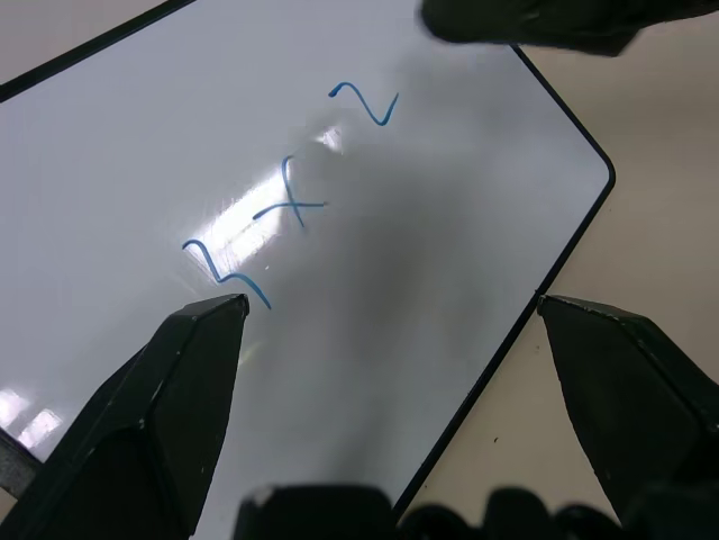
the depth at point 385,243?
A. 0.186m
B. 0.085m
C. 0.408m
A.
the depth at point 549,154?
A. 0.235m
B. 0.118m
C. 0.059m
A.
the depth at point 246,39?
A. 0.088m
B. 0.183m
C. 0.127m
D. 0.062m
B.
the depth at point 674,385?
A. 0.040m
B. 0.063m
B.
the depth at point 267,203?
A. 0.259m
B. 0.171m
B.
the depth at point 521,298?
A. 0.205m
B. 0.289m
A.
So how far away from us is point 489,354 in this picture?
A. 0.373m
B. 0.191m
B.
